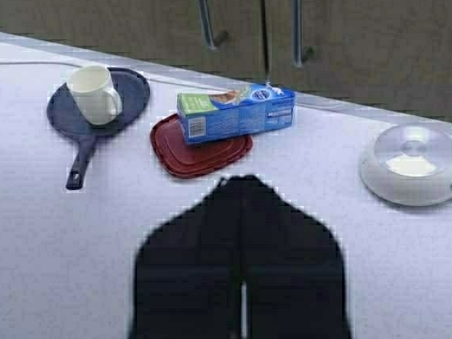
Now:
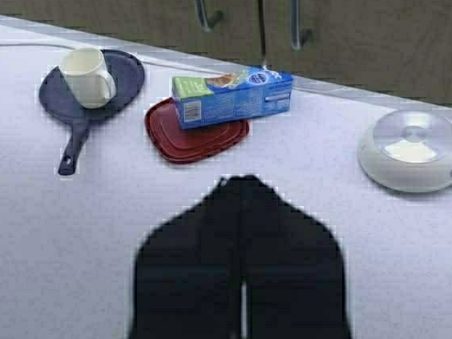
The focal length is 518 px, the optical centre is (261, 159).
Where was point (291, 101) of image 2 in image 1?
[293, 117]
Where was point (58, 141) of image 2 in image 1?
[65, 156]
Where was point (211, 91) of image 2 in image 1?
[216, 107]
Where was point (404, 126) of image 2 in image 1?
[404, 140]
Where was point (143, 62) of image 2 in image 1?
[150, 80]
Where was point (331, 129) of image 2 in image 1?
[332, 144]
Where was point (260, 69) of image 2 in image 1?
[263, 86]
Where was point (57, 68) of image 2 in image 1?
[63, 87]
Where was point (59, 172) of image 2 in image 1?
[66, 187]
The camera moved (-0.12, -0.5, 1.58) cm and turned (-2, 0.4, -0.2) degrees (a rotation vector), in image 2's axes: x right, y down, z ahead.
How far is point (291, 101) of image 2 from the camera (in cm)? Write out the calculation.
Match in image 1: (293, 117)
Lens distortion: small
With the camera's turn undone = (293, 117) rotated by (2, -0.4, 0.2) degrees = (290, 99)
Disparity in y = 99 - 101 = -2 px, too small to triangulate
Estimated depth: about 85.2 cm
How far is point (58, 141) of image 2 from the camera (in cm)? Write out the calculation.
Match in image 1: (65, 156)
Lens distortion: small
With the camera's turn undone = (65, 156) rotated by (2, -0.4, 0.2) degrees = (61, 137)
Disparity in y = 137 - 141 = -4 px, too small to triangulate
Estimated depth: about 82.4 cm
